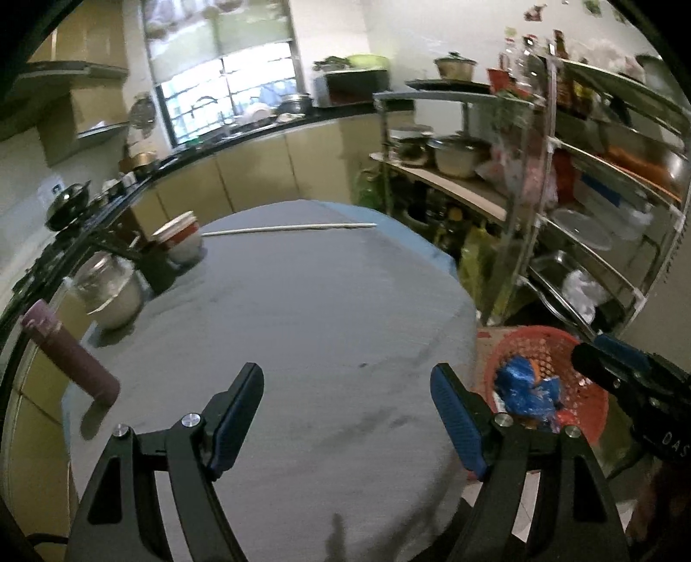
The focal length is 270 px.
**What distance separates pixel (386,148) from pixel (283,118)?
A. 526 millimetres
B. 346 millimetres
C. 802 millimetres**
C

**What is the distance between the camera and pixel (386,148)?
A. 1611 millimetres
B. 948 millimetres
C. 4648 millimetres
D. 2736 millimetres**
B

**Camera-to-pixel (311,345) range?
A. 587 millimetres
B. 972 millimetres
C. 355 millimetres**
C

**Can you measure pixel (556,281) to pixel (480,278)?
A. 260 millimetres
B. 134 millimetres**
A

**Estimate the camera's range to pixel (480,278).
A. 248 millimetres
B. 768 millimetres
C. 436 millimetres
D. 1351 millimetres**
B

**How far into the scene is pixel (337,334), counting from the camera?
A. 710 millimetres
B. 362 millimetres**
B

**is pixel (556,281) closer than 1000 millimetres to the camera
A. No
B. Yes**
B

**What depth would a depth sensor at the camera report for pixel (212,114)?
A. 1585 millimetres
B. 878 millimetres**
A

